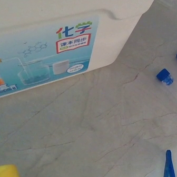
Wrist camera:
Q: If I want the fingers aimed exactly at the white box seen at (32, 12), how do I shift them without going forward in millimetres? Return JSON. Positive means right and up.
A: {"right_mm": -50, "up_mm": 64}
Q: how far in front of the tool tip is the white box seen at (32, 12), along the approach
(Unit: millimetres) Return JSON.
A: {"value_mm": 59}
